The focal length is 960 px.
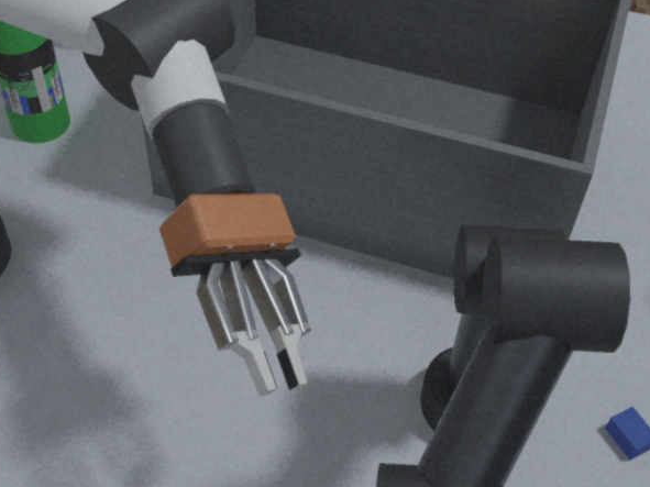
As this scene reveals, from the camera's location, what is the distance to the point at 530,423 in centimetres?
51.3

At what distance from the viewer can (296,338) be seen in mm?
603

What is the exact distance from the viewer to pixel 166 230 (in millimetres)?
602

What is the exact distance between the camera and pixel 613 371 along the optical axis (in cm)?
81.7

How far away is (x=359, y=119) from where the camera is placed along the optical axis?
2.494 ft

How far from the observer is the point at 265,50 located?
1056mm

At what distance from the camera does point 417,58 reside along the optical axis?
1022mm

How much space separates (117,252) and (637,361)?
46.9 centimetres

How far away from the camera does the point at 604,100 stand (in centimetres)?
77.6

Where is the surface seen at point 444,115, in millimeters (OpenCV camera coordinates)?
(124, -132, 1000)

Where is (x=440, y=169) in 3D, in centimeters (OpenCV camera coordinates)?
(9.3, -5.9, 77.3)

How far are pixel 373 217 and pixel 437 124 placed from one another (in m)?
0.19

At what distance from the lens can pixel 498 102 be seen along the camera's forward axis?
39.96 inches

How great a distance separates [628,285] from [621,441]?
0.31 meters

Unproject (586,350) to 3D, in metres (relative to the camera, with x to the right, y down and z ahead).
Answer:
(0.139, 0.057, 0.514)

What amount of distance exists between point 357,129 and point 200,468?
0.967 feet
